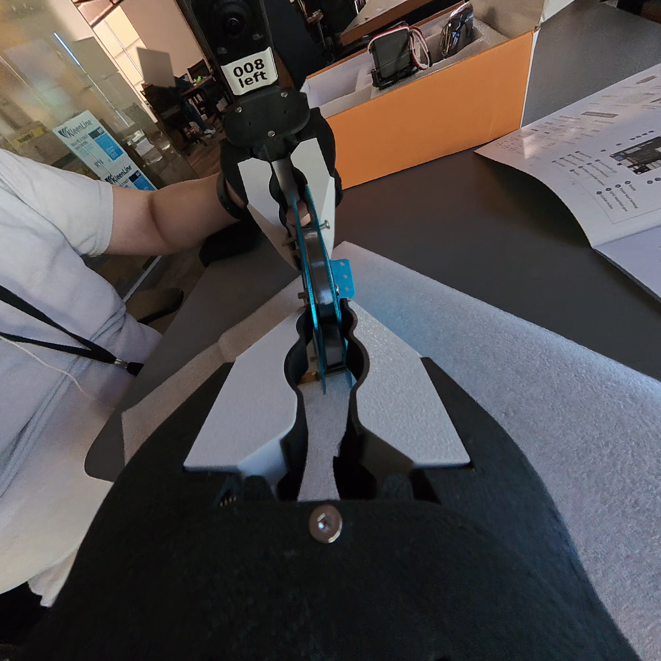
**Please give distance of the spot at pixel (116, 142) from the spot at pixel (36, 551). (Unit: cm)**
It's about 314.4 cm.

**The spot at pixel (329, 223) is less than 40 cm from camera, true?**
Yes.

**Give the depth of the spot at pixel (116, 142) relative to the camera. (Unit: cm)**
I'd say 235.3 cm.

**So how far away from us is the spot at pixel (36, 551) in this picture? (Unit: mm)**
The spot at pixel (36, 551) sits about 290 mm away.

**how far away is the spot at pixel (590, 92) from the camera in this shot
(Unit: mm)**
The depth is 306 mm.

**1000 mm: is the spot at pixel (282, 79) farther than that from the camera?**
Yes.

